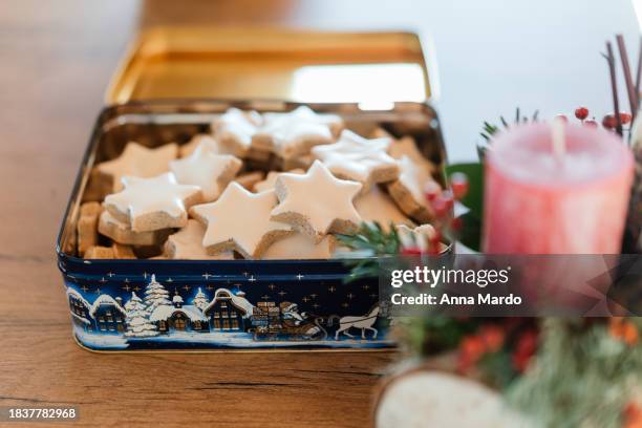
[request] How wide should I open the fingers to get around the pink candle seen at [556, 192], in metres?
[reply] I'd put it at 0.060 m.
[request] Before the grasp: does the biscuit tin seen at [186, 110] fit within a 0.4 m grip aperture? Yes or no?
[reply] yes
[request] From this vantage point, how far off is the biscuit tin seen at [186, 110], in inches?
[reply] 31.6 in.
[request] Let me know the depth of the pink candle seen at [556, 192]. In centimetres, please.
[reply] Estimated at 52.2 cm.
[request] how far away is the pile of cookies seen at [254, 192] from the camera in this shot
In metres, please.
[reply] Its depth is about 0.739 m.
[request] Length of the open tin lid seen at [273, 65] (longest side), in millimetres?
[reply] close to 207 mm
